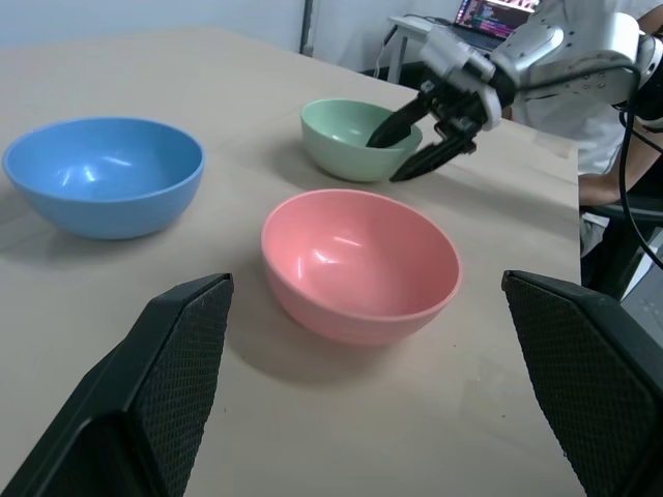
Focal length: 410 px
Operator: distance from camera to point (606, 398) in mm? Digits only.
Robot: 65
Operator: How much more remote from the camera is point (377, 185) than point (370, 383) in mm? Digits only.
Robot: 186
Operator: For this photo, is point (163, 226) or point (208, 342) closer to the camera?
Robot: point (208, 342)
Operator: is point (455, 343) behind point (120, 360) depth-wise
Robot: Yep
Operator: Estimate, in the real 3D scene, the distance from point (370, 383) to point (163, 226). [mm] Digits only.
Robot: 182
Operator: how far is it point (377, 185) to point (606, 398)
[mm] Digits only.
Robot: 371
